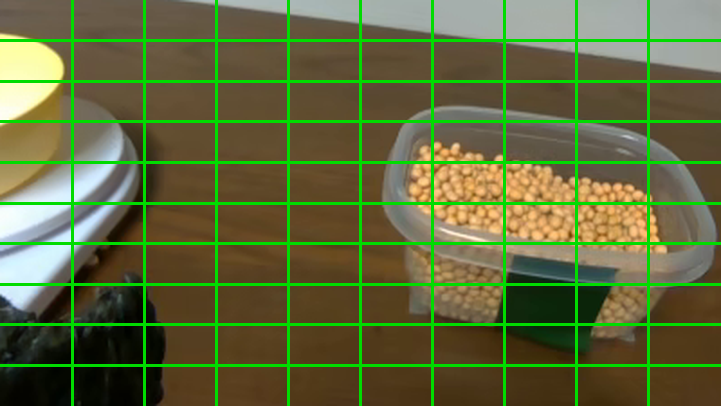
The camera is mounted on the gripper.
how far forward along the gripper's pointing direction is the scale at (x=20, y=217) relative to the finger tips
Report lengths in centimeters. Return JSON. {"result_cm": 16.0}
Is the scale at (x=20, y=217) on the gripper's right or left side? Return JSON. {"result": "left"}
